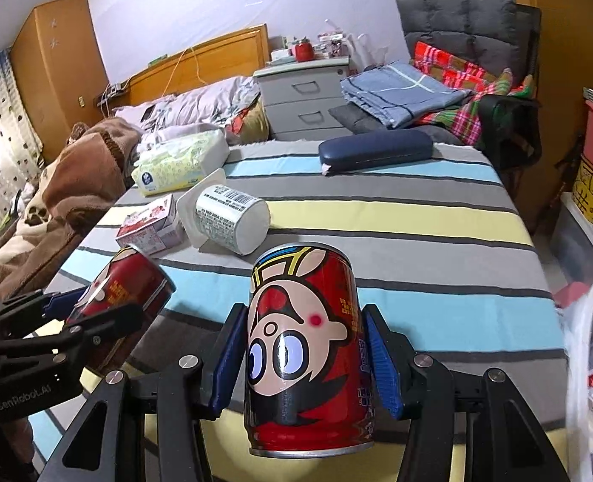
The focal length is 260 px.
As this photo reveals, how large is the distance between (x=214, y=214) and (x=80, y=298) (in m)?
0.12

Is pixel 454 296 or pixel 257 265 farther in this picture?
pixel 454 296

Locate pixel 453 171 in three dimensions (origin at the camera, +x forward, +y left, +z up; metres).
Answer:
(0.261, -0.185, 0.084)

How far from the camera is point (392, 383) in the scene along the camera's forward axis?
68 mm

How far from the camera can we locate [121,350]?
0.408 feet

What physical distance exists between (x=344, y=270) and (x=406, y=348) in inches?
1.65

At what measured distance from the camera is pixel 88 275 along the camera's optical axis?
0.809 ft

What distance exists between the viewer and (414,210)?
0.733ft

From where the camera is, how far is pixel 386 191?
0.25 m

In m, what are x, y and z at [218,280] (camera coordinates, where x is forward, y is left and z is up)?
(0.207, 0.064, -0.032)

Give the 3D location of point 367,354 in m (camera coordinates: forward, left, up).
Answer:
(0.093, -0.028, -0.044)

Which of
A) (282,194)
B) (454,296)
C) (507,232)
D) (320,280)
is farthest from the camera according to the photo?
(282,194)

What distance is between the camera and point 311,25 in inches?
40.37

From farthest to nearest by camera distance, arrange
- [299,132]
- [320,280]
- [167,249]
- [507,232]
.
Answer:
[299,132] > [167,249] > [507,232] > [320,280]

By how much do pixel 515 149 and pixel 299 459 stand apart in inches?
32.18

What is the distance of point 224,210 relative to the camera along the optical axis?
19.7 cm

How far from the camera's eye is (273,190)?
290mm

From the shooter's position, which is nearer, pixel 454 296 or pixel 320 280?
pixel 320 280

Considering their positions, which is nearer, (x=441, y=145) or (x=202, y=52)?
(x=441, y=145)

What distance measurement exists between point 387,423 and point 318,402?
0.233 ft

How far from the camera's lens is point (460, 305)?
146 millimetres

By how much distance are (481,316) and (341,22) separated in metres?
1.43

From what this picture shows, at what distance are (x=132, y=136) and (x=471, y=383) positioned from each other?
3.052 ft
